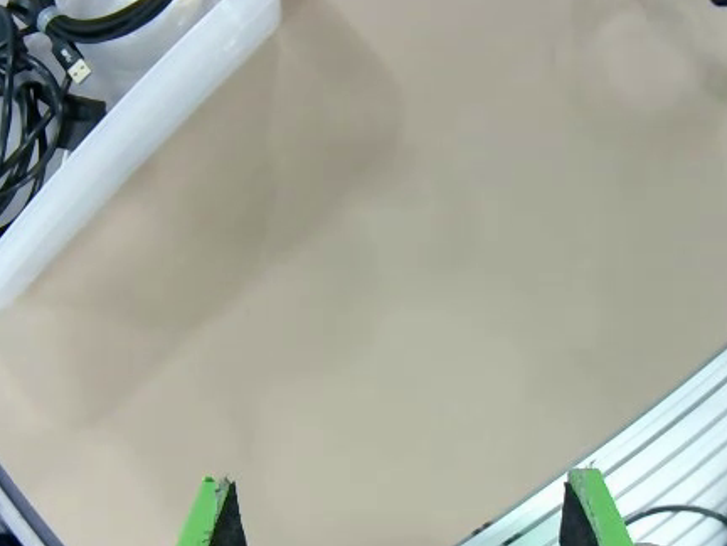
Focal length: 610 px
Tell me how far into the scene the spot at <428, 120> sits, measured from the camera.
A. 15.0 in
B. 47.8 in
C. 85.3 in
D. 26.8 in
A. 15.0 in
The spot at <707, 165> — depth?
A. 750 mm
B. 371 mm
B. 371 mm
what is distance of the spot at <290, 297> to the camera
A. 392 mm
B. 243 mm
A. 392 mm
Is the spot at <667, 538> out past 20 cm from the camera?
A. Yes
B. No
A. Yes
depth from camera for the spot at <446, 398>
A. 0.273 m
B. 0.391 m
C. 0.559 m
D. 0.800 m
B. 0.391 m
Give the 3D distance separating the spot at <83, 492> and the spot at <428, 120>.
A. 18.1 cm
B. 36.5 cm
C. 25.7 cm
B. 36.5 cm
